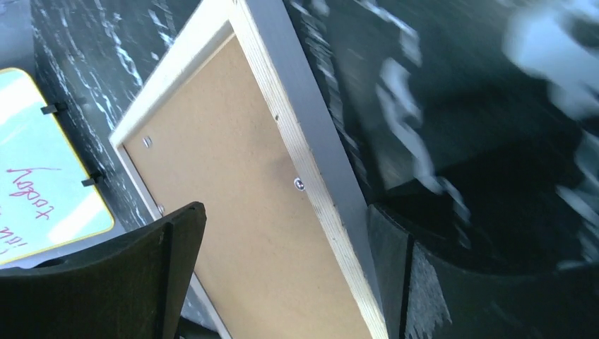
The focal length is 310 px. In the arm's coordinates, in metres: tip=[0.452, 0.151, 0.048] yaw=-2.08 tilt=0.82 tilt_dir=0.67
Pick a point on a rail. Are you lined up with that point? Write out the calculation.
Rail: pixel (297, 141)
Spot straight below the gripper: (324, 182)
Gap right in the picture ≈ -0.002 m
Gap up in the picture ≈ 0.032 m
Picture right, in the arm's axes = (cos(yaw), sin(yaw)) = (cos(-2.08), sin(-2.08)) = (-0.487, -0.873)
Picture up, in the arm's axes = (-sin(yaw), cos(yaw)) = (0.873, -0.487)
Move = gap right × picture right + gap up × picture up = -0.002 × (-0.487, -0.873) + 0.032 × (0.873, -0.487) = (0.029, -0.014) m
New position = tip + move = (0.452, 0.151) + (0.029, -0.014) = (0.481, 0.137) m
Distance to move = √(0.029² + (-0.014)²) = 0.032 m
Lined up (within 0.02 m)? 0.032 ≥ 0.02, so no
